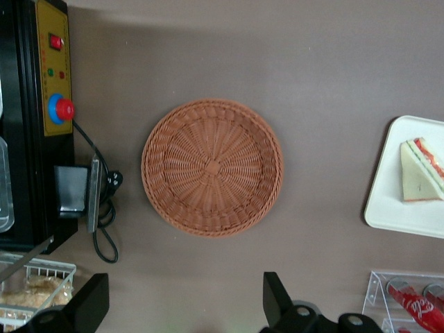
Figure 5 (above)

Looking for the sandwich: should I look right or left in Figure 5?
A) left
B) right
B)
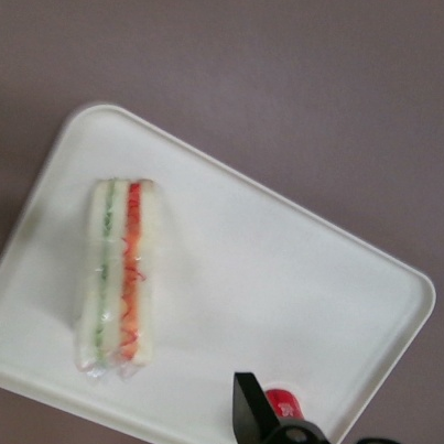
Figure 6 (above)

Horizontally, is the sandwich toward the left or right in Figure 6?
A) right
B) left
B)
